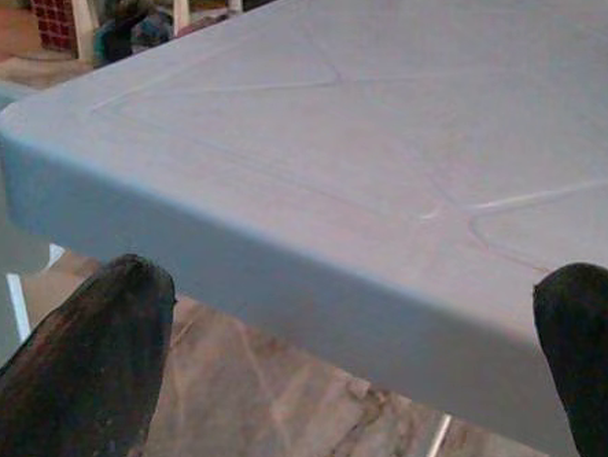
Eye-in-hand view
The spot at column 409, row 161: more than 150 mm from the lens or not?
yes

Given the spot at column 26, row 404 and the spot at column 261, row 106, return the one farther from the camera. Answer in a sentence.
My answer is the spot at column 261, row 106.

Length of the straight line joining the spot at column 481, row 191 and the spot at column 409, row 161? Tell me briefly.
Straight line: 29 mm.

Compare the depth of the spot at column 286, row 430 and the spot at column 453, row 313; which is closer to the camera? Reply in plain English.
The spot at column 453, row 313, by the look of it.

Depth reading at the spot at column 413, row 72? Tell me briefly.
About 288 mm from the camera.

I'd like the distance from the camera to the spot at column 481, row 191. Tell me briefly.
Estimated at 196 mm.

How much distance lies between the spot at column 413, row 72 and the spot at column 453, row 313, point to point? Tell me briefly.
Somewhere around 176 mm.

